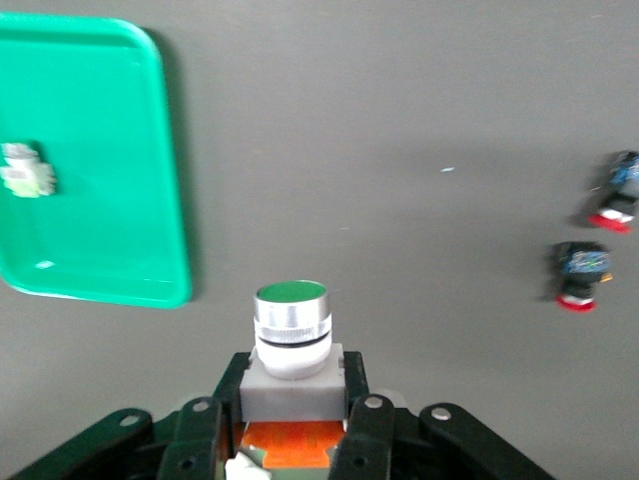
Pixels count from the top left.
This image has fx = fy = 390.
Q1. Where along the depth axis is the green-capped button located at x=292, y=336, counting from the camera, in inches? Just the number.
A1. 5.0

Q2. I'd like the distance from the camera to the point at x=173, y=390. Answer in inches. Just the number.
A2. 24.3

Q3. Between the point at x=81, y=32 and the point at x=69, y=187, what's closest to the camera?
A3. point at x=81, y=32

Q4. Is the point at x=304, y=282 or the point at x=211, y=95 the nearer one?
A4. point at x=304, y=282

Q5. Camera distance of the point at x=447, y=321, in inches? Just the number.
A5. 19.6

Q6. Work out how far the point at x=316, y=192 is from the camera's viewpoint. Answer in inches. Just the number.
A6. 17.4

